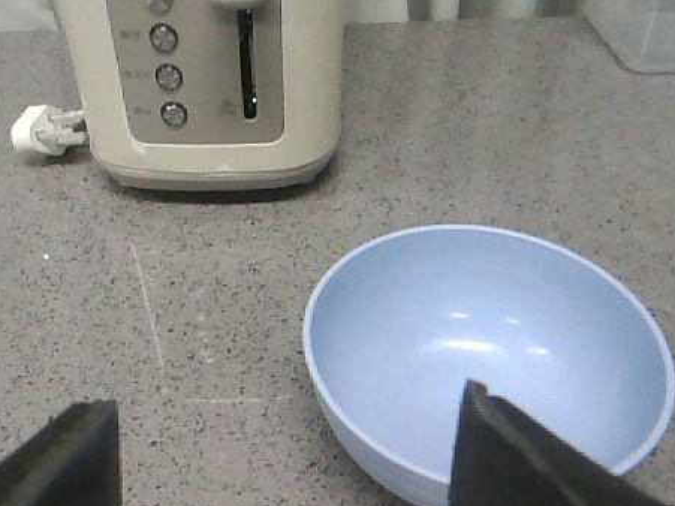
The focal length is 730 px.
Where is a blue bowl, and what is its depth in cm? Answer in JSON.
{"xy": [428, 309], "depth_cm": 33.3}
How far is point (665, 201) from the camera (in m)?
0.43
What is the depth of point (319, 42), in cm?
36.9
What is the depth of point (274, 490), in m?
0.29
